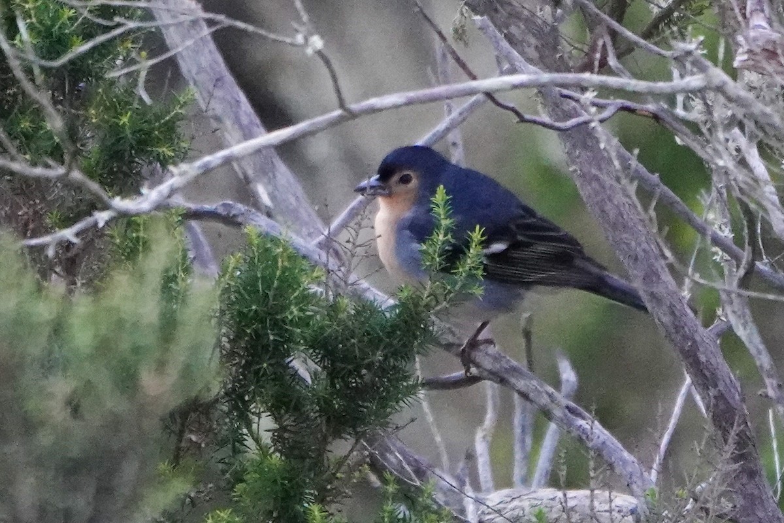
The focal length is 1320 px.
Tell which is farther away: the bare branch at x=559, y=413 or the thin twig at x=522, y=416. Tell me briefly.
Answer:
The thin twig is further.
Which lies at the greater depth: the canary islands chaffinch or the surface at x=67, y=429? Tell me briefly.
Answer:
The canary islands chaffinch is the farther one.
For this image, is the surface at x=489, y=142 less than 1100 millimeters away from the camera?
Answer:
Yes
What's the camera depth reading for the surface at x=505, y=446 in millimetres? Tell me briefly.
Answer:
I'd say 871 millimeters.
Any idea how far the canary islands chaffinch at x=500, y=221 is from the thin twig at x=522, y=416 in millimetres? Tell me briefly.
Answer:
I'd say 101 millimeters.
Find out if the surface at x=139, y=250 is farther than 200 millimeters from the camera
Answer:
Yes
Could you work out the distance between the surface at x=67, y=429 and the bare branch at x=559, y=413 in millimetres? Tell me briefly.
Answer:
~212 millimeters
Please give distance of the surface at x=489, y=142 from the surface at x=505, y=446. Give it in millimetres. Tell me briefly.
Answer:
Around 203 millimeters, point to point.
